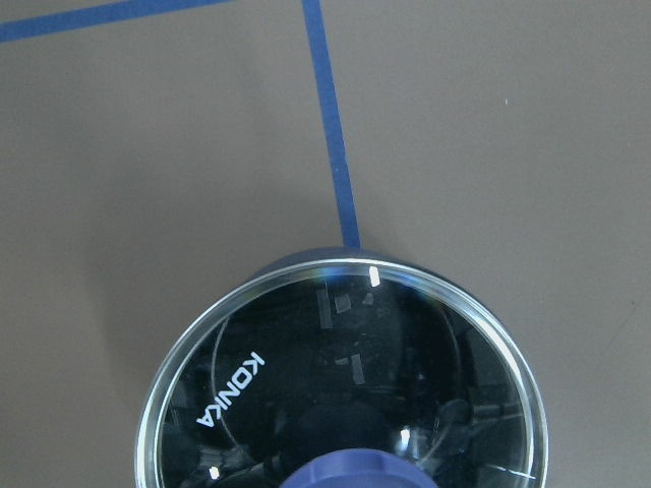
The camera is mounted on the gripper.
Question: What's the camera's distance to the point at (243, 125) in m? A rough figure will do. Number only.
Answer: 0.27

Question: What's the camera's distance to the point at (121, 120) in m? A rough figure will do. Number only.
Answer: 0.27

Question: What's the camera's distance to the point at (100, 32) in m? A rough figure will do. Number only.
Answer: 0.26

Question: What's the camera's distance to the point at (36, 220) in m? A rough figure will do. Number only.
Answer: 0.27

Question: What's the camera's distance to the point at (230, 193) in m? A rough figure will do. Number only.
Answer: 0.28

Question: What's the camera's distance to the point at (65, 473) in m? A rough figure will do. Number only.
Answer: 0.29

